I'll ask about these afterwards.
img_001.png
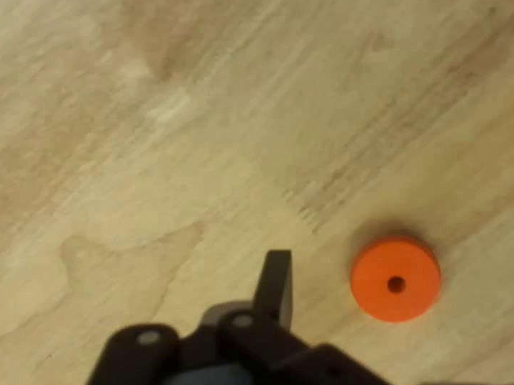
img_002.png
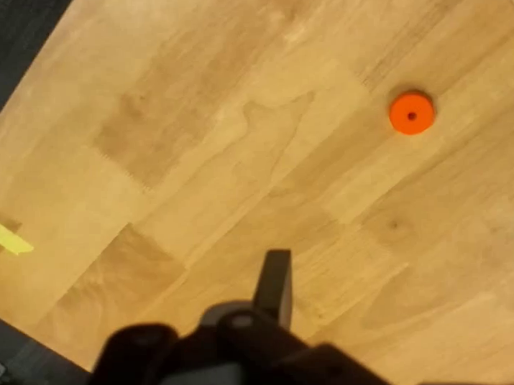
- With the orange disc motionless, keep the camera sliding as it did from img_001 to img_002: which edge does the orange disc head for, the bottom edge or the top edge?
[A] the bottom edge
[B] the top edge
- [B]
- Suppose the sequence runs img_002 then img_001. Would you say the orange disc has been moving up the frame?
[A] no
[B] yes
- [A]
